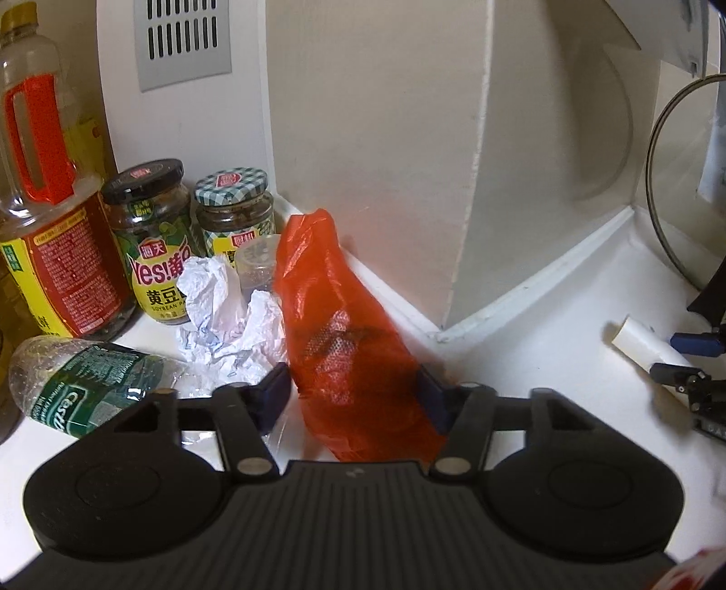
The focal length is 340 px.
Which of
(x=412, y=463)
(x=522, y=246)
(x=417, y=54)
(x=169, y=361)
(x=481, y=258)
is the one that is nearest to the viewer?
(x=412, y=463)

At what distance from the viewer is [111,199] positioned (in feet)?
0.597

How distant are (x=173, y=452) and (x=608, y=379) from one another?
0.934 feet

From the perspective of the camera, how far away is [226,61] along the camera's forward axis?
0.222 m

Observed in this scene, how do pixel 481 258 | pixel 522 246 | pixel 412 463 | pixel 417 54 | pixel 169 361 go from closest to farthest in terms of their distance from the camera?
pixel 412 463
pixel 417 54
pixel 481 258
pixel 522 246
pixel 169 361

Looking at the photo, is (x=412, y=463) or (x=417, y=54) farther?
(x=417, y=54)

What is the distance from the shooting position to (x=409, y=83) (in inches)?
5.02

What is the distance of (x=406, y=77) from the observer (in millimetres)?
127

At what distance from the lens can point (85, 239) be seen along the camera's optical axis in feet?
0.609

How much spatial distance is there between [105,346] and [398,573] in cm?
22.9

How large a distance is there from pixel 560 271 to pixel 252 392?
0.756ft

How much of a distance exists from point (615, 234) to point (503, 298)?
10.02 inches

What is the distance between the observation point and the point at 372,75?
14.5 centimetres

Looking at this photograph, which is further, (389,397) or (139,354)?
(139,354)

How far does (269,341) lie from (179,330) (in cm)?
6.4

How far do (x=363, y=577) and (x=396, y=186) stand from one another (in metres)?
0.159

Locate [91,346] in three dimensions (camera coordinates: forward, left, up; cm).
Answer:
(17.8, 17.9, -4.0)

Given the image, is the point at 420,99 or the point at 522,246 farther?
the point at 522,246

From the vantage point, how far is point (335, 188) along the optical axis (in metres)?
0.218

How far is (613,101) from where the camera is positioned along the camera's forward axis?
0.543 feet

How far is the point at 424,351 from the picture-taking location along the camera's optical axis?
6.75 inches

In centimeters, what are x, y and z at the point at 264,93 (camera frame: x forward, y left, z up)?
(25.7, 7.9, 17.3)

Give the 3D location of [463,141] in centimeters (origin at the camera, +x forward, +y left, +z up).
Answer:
(11.7, -4.3, 5.7)
